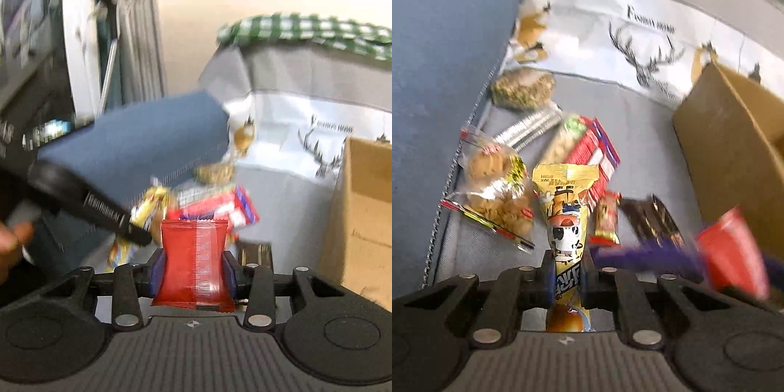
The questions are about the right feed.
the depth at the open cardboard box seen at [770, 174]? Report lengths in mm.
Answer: Approx. 244 mm
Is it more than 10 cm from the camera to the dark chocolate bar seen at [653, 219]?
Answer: Yes
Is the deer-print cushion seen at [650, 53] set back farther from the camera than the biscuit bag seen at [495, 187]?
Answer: Yes
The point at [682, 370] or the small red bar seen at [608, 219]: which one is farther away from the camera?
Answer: The small red bar seen at [608, 219]
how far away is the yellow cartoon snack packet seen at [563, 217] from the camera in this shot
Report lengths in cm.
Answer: Approx. 13.6 cm
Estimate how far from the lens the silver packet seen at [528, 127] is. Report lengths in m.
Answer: Approx. 0.310 m
